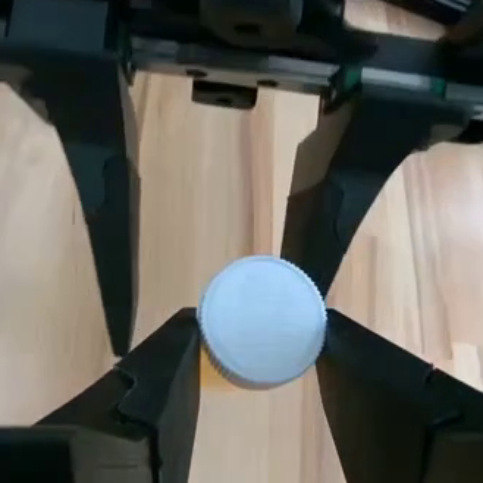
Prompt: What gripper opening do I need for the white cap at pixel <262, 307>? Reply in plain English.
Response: roughly 2.5 cm

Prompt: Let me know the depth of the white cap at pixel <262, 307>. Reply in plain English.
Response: 9.2 cm.

